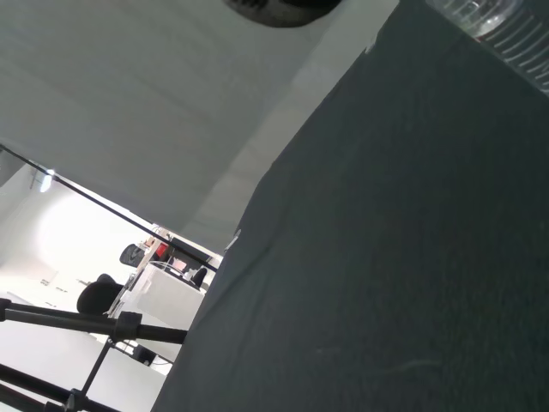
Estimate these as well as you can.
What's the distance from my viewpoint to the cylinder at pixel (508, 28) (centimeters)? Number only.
13.3

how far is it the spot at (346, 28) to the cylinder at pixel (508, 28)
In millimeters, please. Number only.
1400

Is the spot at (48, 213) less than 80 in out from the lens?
nope

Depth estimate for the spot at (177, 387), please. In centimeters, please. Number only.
55.4

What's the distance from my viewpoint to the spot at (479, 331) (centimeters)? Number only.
18.0

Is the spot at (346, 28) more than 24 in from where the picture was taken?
yep

